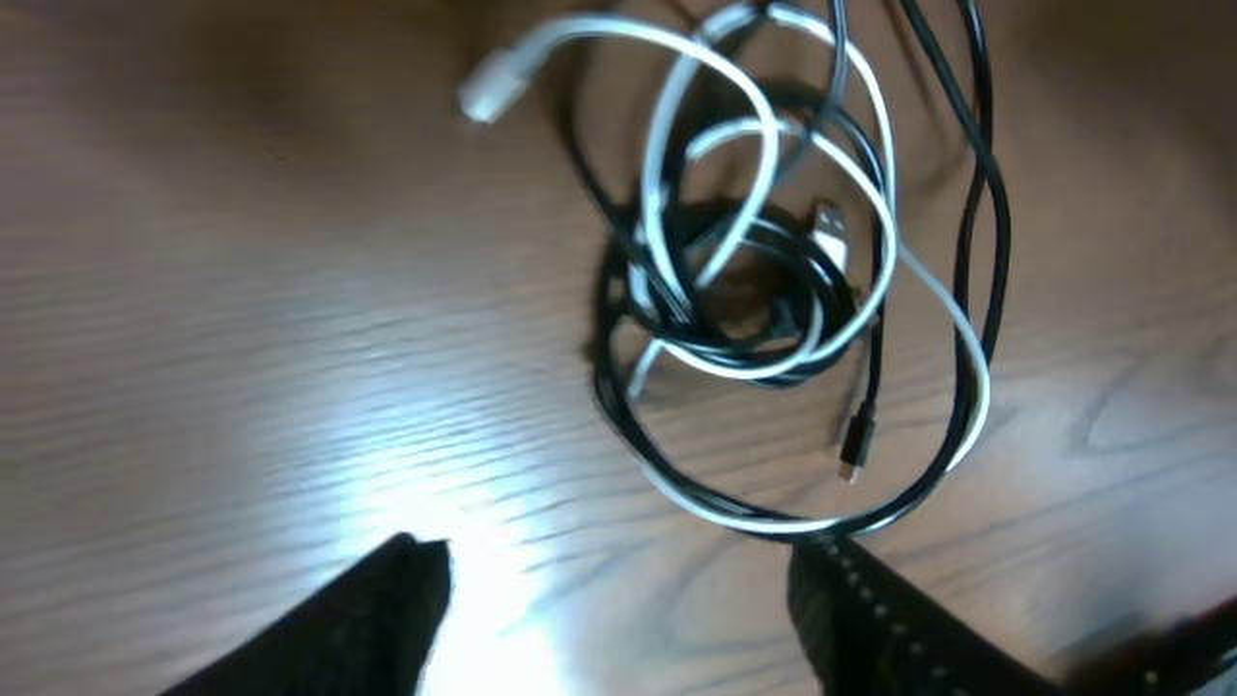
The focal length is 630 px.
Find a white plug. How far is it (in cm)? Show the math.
Pixel: (495, 86)
Edge pixels: (466, 114), (514, 66)
Apparent span = sqrt((514 - 466)^2 + (114 - 66)^2) = 68 px
Real span ≈ 1.8 cm
Depth = focal length * real span / apparent span = 630 * 1.8 / 68 = 16.7 cm
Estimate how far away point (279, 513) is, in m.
0.18
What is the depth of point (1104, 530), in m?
0.34
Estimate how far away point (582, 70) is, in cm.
18.4
